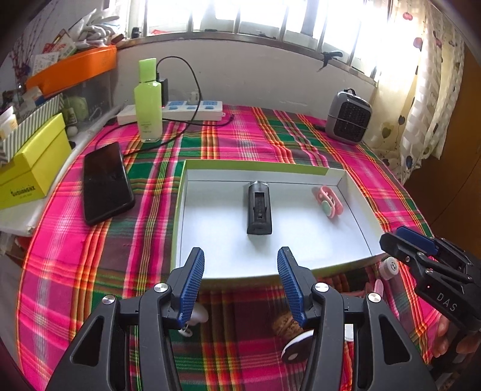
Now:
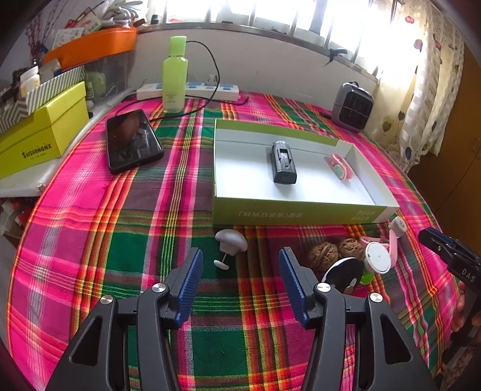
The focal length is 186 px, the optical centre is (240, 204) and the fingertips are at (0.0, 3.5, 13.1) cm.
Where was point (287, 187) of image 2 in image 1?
[262, 238]
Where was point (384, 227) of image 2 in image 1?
[373, 270]
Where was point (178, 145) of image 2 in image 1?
[150, 189]
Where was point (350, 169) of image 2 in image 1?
[340, 204]
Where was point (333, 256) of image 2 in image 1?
[298, 328]
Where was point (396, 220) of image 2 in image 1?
[387, 261]
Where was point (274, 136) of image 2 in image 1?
[253, 172]
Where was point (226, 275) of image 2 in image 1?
[191, 340]
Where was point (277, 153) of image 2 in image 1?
[252, 198]
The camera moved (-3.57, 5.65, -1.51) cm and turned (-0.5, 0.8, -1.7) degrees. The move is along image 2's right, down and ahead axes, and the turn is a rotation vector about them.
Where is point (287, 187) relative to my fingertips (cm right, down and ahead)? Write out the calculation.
In image 1: (262, 238)
Lens distortion: small
With the camera's turn undone = (262, 238) rotated by (0.5, -0.8, 1.7) degrees = (258, 237)
Shift in y = 237 - 187 = 50 px
Pixels from centre = 237 - 204 = 33 px
Depth = (focal length · move down - pixels from centre · move ahead) / shift = (186 · 5.65 - 33 · (-1.51)) / 50 = (1050.9 - (-49.83)) / 50 = 1100.73 / 50 = 22.0 cm
Right of the camera ≈ 5.7 cm
Down from the camera ≈ -2.1 cm
From the fingertips = (right, down, depth) - fingertips = (5.7, -2.1, 22.0) - (0.0, 3.5, 13.1) = (5.7, -5.6, 8.9) cm
Between the fingers? no
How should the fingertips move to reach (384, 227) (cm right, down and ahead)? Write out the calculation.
In image 1: (373, 270)
Lens distortion: too large to triangulate
Estimated depth ≈ 20.3 cm
Right of the camera ≈ 20.5 cm
Down from the camera ≈ 3.2 cm
From the fingertips = (right, down, depth) - fingertips = (20.5, 3.2, 20.3) - (0.0, 3.5, 13.1) = (20.5, -0.3, 7.2) cm
Between the fingers? no
